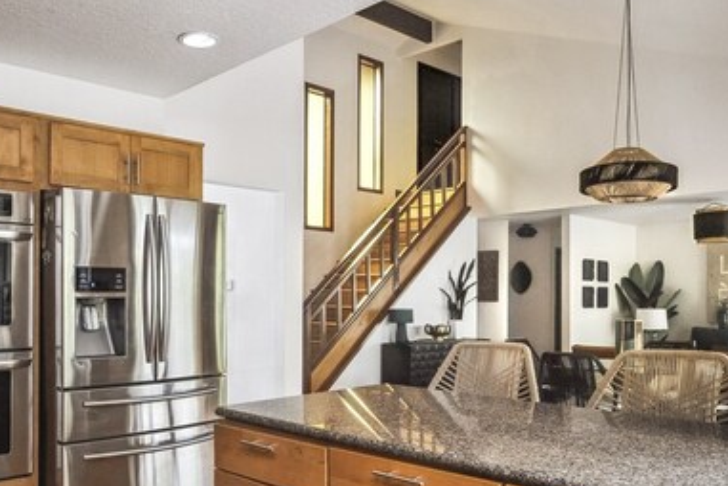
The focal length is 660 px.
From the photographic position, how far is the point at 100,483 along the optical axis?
2.94 metres

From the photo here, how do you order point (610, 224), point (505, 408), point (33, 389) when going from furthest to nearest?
point (610, 224)
point (33, 389)
point (505, 408)

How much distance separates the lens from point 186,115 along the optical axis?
4.15m

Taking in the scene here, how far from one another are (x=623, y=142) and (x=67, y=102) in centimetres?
577

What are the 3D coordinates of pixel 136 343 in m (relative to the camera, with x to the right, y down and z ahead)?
(-1.14, 0.50, 3.14)

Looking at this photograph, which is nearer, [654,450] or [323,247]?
[654,450]

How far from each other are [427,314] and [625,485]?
634cm

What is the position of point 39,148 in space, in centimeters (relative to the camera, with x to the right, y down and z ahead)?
(-159, -46, 308)

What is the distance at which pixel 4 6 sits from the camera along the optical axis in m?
2.66

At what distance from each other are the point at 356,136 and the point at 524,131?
6.69ft

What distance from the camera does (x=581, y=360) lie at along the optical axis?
5.27 m

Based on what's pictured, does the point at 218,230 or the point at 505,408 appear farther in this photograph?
the point at 218,230

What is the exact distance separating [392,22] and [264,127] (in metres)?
4.71

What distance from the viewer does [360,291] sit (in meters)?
7.74

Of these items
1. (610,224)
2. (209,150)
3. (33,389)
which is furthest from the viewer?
(610,224)

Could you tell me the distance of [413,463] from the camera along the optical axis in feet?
5.41

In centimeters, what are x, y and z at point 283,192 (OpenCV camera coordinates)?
(-58, -35, 468)

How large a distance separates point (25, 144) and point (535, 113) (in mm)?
6265

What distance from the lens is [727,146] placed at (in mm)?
6708

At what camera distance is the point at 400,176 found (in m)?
9.47

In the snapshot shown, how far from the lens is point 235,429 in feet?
6.90

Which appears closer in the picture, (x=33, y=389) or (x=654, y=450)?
(x=654, y=450)

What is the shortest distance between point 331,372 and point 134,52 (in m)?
3.91
